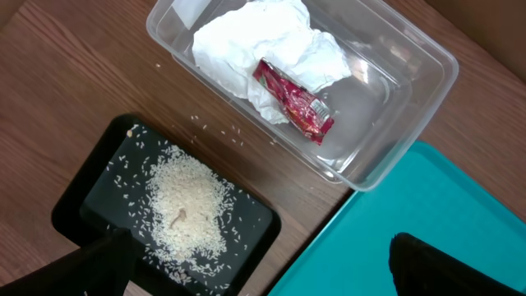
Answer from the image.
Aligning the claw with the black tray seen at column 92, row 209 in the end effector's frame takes 25.6 cm left and 18.0 cm down.
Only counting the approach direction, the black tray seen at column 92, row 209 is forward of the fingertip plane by 24.2 cm.
